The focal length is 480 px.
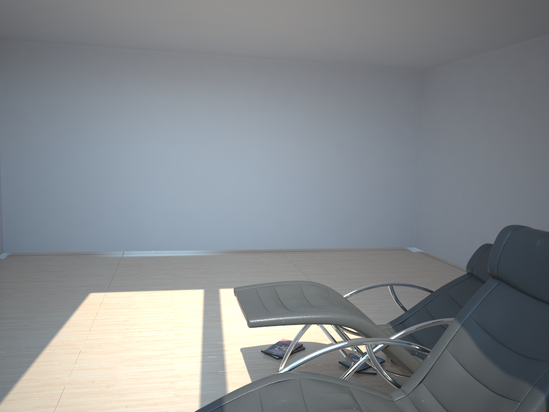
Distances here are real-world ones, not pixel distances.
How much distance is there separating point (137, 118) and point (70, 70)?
1.09 m

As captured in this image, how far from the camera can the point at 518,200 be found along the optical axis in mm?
5612

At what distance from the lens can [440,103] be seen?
7.25 meters

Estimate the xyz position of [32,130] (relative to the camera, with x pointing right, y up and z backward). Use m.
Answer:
(-3.34, 1.05, -6.55)

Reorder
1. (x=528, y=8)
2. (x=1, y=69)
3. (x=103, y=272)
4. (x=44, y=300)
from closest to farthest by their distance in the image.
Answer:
(x=528, y=8)
(x=44, y=300)
(x=103, y=272)
(x=1, y=69)

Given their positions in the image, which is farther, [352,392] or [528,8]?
[528,8]

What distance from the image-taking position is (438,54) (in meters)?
6.43

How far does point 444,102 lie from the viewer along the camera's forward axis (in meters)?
7.15

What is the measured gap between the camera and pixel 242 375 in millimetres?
3363

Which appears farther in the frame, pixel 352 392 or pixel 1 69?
pixel 1 69

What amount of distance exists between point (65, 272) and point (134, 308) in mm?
1759

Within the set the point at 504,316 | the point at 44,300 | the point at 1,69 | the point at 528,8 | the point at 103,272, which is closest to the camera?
the point at 504,316

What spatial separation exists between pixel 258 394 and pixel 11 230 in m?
5.81

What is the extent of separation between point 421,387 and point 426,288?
4.26 feet

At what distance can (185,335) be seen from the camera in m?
4.06

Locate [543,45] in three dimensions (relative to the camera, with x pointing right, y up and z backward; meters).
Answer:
(2.97, 1.77, -5.25)

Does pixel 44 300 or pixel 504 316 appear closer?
pixel 504 316

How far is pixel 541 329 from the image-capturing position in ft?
6.61

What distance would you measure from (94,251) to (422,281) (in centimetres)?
459

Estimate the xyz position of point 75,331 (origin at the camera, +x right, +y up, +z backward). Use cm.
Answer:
(-170, -107, -407)

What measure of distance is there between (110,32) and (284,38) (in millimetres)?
2105

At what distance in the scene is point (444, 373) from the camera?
88.7 inches

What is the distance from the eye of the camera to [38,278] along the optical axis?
5.62m
